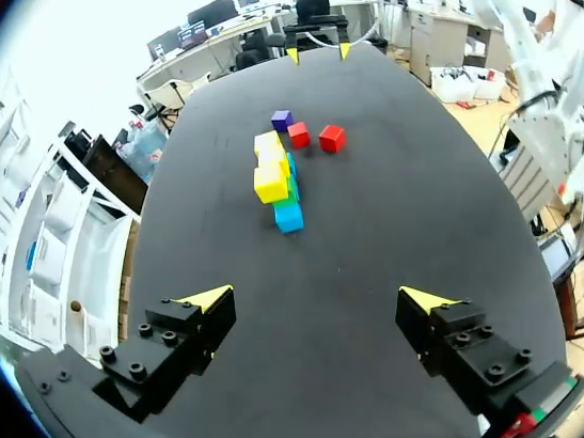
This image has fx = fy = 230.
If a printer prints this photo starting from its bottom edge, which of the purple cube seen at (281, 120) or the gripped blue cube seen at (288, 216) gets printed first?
the gripped blue cube

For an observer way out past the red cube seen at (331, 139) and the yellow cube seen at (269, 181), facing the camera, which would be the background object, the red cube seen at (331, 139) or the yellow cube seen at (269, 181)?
the yellow cube

